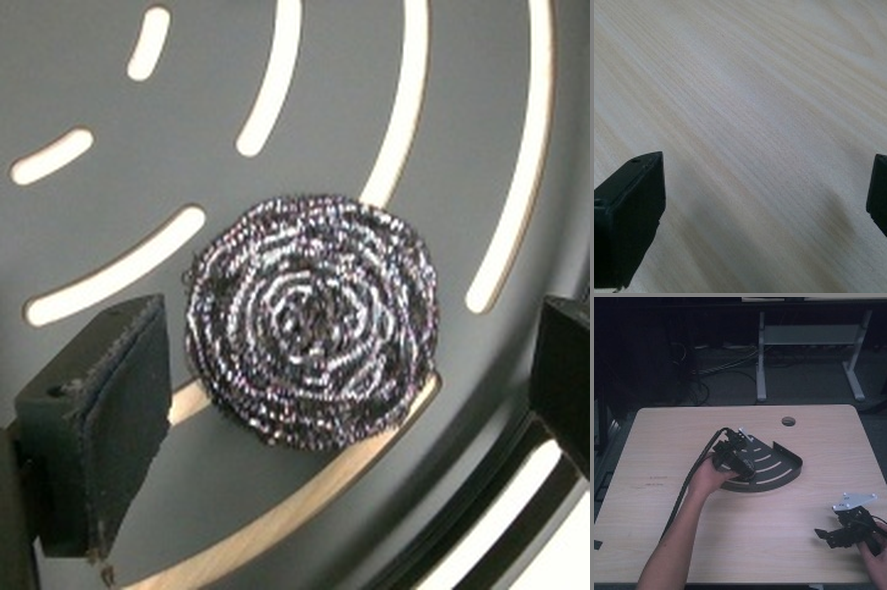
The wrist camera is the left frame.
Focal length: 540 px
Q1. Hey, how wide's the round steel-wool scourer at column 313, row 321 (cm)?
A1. Somewhere near 5.4 cm.

